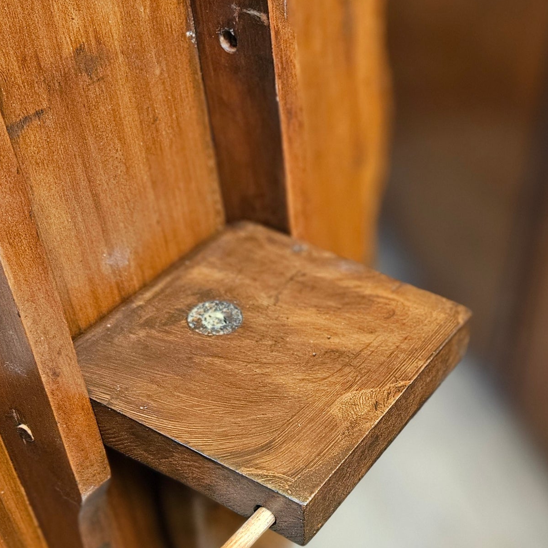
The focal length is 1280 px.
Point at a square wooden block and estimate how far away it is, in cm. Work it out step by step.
Position in the image: (267, 372)
Opposite edges: (89, 390), (462, 355)
Size in the image = √((462 − 89)² + (390 − 355)²) = 375 px
True size ≈ 20.6 cm
Depth = focal length × true size ÷ size in the image = 1280 × 20.6 ÷ 375 = 70.3 cm
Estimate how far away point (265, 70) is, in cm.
72.4
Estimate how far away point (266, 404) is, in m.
0.685
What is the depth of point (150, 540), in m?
0.868
